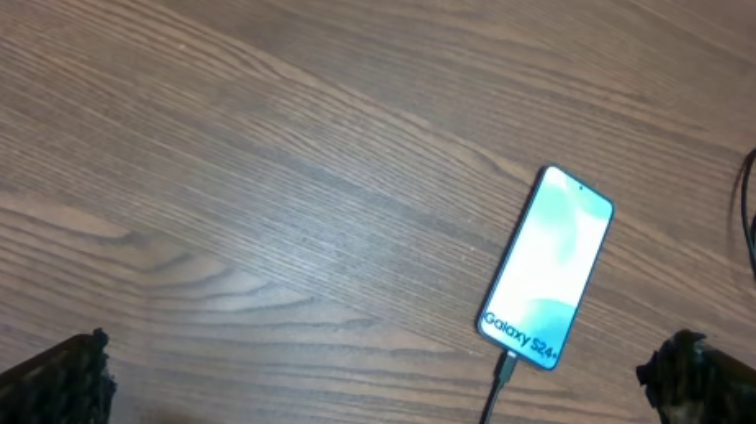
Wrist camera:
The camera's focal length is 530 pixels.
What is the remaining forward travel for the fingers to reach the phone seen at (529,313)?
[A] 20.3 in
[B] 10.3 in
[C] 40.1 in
B
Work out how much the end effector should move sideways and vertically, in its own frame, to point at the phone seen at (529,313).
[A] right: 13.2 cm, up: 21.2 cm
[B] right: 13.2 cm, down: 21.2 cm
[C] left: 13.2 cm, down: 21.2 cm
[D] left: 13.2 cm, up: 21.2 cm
B
